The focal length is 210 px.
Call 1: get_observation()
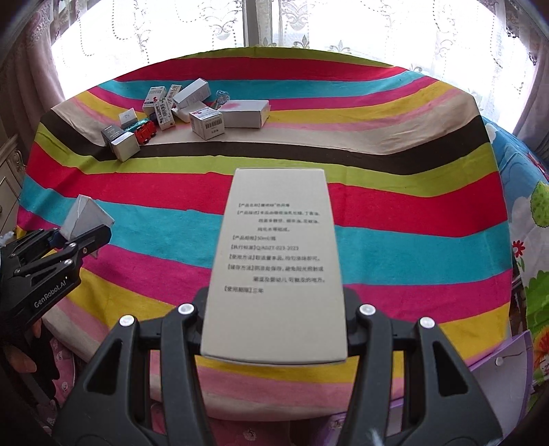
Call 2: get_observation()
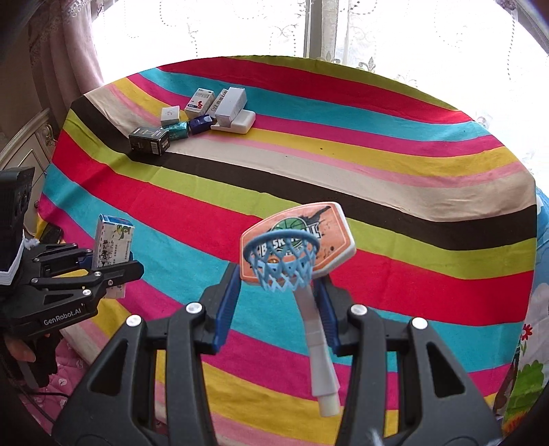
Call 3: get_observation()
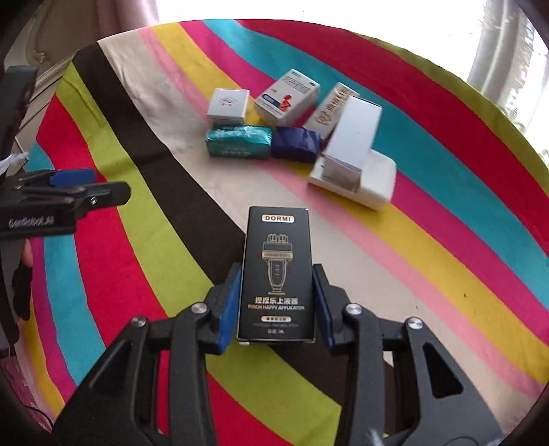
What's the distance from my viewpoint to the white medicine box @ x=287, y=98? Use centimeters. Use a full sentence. The camera sees the white medicine box @ x=287, y=98 at a depth of 19.5 centimetres.
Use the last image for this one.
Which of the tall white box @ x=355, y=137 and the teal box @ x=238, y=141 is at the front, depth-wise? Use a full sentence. Measured from the camera, the closer of the tall white box @ x=355, y=137 and the teal box @ x=238, y=141 is the tall white box.
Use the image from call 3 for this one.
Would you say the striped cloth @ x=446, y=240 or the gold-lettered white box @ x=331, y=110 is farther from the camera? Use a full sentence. Between the striped cloth @ x=446, y=240 and the gold-lettered white box @ x=331, y=110, the more distant from the lens is the gold-lettered white box.
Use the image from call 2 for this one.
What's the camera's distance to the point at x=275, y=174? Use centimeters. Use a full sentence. The point at x=275, y=174 lies at roughly 31.4 centimetres from the camera.
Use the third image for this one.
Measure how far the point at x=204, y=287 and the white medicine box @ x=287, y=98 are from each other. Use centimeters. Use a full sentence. The point at x=204, y=287 and the white medicine box @ x=287, y=98 are 19.1 centimetres apart.
